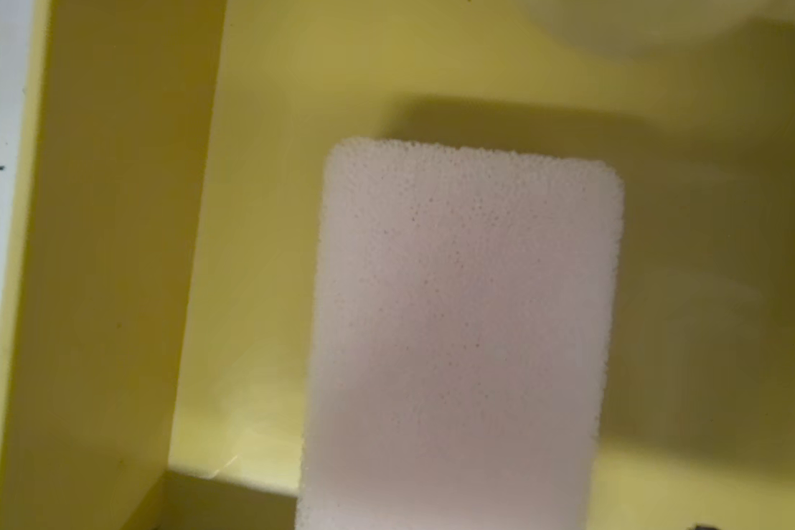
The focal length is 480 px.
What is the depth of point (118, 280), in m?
0.117
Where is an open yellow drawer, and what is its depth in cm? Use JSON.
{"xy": [107, 234], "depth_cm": 11.1}
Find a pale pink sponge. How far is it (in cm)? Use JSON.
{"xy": [458, 383], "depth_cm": 11.5}
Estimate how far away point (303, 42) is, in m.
0.140
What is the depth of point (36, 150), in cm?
9.1
